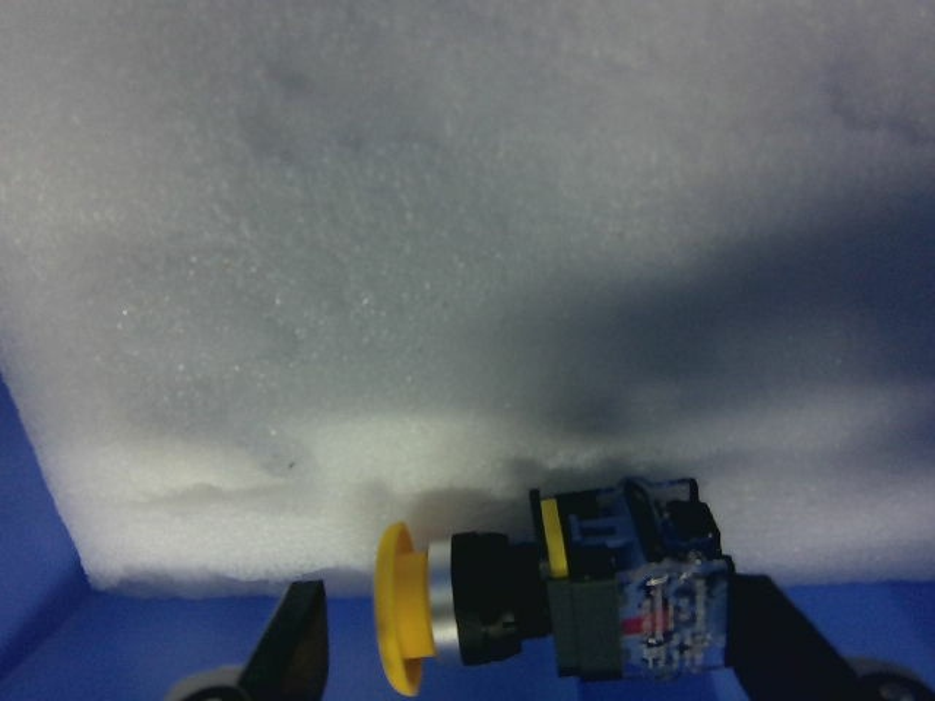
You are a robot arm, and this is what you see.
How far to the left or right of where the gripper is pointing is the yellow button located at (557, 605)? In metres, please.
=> 0.006 metres right
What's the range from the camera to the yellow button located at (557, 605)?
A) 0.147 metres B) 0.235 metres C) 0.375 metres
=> A
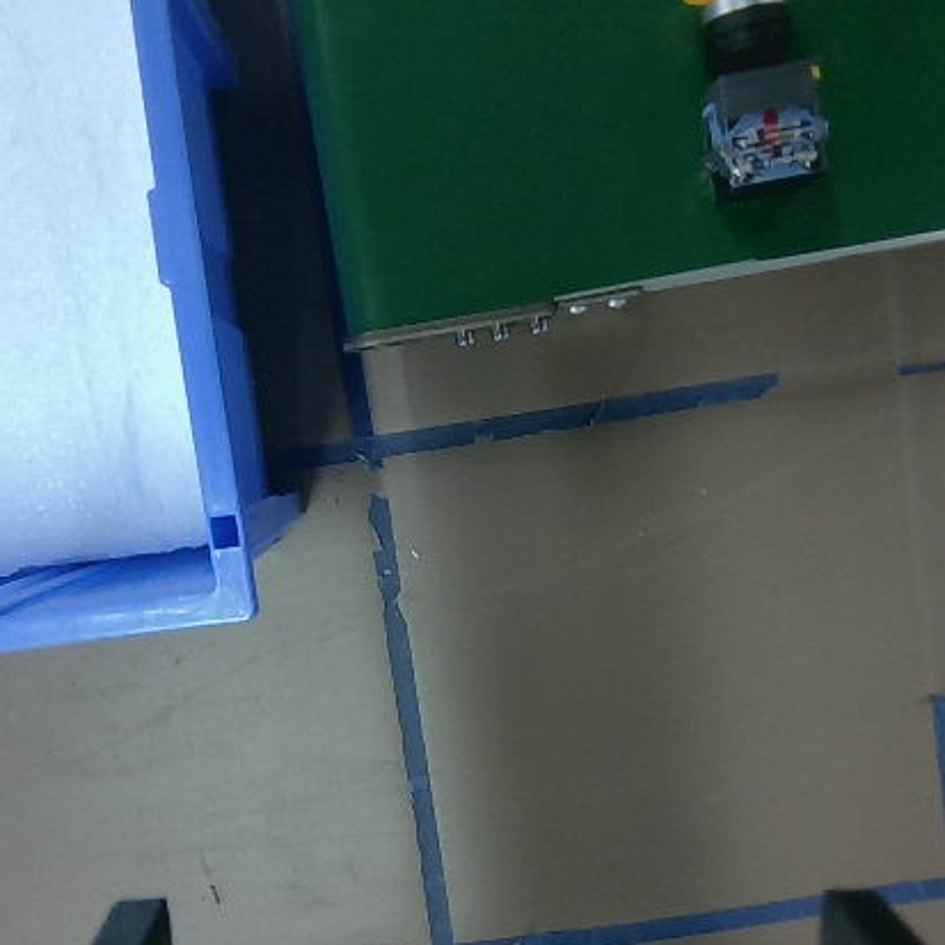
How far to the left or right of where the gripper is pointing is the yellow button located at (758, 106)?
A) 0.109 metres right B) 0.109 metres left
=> A
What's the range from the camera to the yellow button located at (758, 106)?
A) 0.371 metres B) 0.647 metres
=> A
